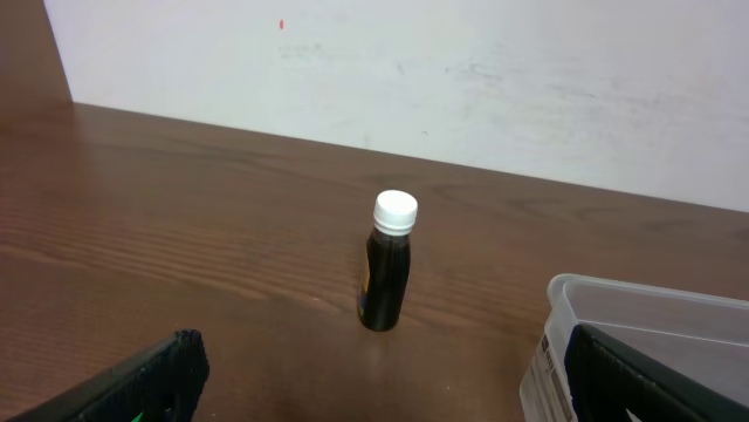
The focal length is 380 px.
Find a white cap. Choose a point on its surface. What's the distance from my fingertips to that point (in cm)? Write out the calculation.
Where the fingertips would meet: pixel (374, 346), depth: about 9.5 cm
White cap: pixel (396, 205), depth: about 26.2 cm
Forward = object depth - fingertip depth = 26.2 - 9.5 = 16.7 cm
Right of the fingertips: about 1.4 cm
Down from the fingertips: about -3.8 cm
Distance = sqrt(forward^2 + right^2 + down^2) = sqrt(16.7^2 + 1.4^2 + (-3.8)^2) = 17.2 cm
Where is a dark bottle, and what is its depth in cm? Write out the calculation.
Pixel: (389, 244)
Edges: (367, 257), (408, 264)
Apparent span = sqrt((408 - 367)^2 + (264 - 257)^2) = 42 px
Actual span: about 3.1 cm
Depth = focal length * actual span / apparent span = 380 * 3.1 / 42 = 28.0 cm
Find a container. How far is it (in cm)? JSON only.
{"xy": [685, 327], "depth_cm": 24.7}
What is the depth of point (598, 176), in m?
0.604
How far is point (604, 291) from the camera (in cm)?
23.5
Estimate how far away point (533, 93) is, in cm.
55.0
